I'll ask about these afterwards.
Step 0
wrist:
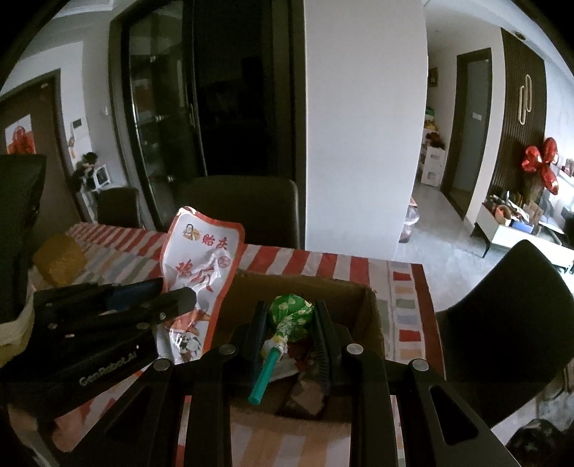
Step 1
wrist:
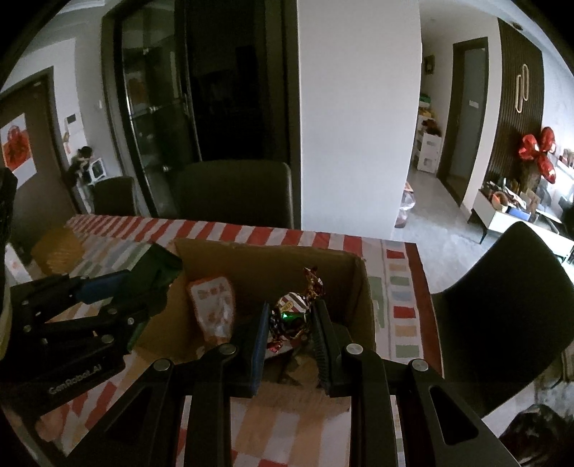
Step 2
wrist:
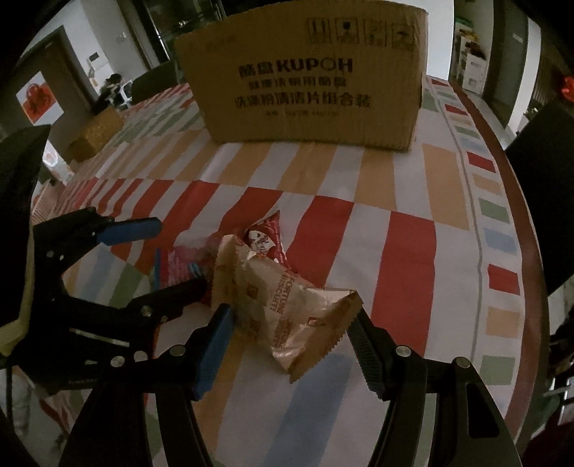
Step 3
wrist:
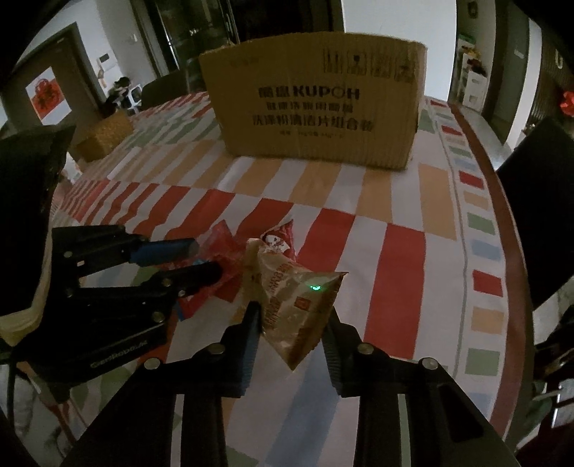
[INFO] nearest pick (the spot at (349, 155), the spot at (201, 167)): The spot at (349, 155)
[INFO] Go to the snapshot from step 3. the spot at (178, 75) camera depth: 0.589 metres
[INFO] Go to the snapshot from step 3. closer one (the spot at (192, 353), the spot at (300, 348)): The spot at (300, 348)
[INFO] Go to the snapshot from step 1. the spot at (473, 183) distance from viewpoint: 1.663 metres
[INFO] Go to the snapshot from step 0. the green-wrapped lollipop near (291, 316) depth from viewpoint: 0.104 metres
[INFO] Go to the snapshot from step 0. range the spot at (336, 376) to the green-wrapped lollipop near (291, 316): 0.042 metres
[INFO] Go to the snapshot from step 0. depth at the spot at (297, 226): 0.611 metres
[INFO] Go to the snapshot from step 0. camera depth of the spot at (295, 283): 0.239 metres
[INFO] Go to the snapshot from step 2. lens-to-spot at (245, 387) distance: 0.122 metres
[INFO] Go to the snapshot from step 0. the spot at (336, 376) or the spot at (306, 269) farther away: The spot at (306, 269)
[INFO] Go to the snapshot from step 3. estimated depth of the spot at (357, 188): 0.222 metres
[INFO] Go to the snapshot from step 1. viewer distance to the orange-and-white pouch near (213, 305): 0.278 metres
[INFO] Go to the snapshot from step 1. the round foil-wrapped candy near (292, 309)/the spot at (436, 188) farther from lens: The spot at (436, 188)
